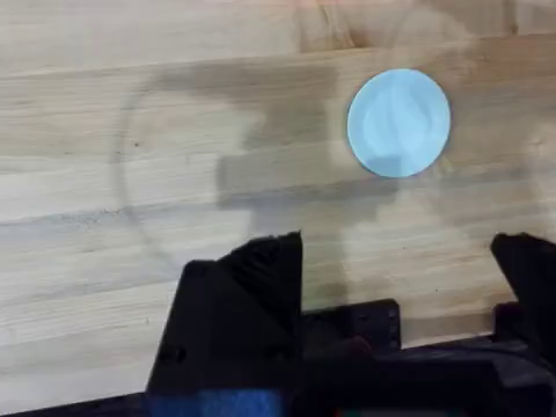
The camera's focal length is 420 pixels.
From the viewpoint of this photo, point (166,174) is 45.2 cm away.
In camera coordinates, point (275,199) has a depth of 46.7 cm.
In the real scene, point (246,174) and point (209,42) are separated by 13.7 cm, point to point.
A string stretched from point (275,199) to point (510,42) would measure 30.8 cm.
